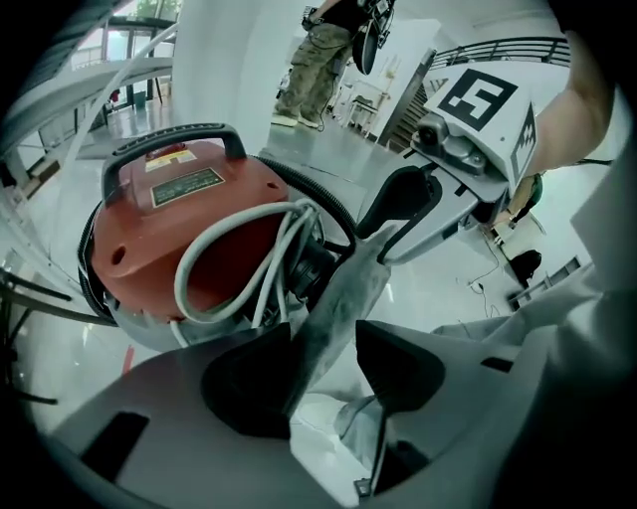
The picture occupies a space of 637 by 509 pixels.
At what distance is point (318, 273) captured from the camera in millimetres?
146

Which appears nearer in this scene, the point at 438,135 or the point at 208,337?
the point at 438,135

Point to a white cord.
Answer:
[230,259]

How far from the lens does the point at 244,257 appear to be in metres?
0.11

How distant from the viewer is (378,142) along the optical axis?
223.2cm

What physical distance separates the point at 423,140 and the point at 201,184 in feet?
0.68

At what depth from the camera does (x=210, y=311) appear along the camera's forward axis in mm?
96

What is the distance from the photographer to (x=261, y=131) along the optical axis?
16.52 inches

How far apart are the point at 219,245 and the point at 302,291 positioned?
8.8 cm

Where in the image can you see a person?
(323, 50)

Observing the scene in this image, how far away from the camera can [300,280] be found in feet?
0.47

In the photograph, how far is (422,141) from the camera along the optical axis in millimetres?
110

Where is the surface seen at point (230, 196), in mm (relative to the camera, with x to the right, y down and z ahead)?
(-72, -44, 103)

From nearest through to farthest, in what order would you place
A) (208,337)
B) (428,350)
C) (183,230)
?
(428,350), (183,230), (208,337)

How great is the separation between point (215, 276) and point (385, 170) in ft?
0.63

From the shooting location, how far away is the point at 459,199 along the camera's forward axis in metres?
0.09

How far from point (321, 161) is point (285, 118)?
708 mm

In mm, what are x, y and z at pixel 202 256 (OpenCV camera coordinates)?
(-75, 3, 79)

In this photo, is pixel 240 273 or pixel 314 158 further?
pixel 314 158
